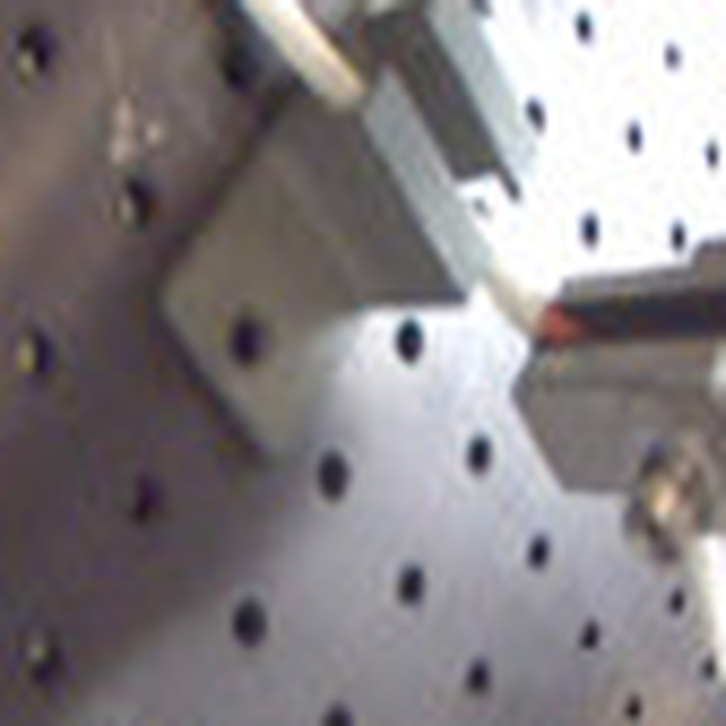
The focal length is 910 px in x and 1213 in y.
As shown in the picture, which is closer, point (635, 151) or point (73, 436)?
point (73, 436)

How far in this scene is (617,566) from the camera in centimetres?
20.3

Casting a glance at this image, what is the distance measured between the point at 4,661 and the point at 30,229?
0.048 metres

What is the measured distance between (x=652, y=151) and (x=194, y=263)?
0.401ft

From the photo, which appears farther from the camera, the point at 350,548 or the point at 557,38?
the point at 557,38

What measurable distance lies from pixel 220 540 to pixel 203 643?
13 mm

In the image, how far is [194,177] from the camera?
0.459 ft

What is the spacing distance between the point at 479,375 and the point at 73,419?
8.0 centimetres

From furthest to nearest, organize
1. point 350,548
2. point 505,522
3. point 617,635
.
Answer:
1. point 617,635
2. point 505,522
3. point 350,548

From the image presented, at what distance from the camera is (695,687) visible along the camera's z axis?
226mm

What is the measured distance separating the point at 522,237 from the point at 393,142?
0.062 m

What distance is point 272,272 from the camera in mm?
144

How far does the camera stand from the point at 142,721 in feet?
0.447

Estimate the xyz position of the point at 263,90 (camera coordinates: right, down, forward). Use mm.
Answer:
(-16, -34, 147)

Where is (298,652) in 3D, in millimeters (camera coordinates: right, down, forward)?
(-11, 37, 153)

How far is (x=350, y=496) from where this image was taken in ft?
0.521

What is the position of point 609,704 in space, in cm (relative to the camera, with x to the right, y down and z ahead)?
(5.8, 6.0, 20.4)

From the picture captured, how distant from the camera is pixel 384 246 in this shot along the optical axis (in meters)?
0.140

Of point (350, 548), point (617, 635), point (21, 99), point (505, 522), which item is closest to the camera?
point (21, 99)

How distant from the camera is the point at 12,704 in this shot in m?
0.124

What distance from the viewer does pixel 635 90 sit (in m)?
0.204

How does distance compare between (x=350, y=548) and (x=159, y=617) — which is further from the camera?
(x=350, y=548)
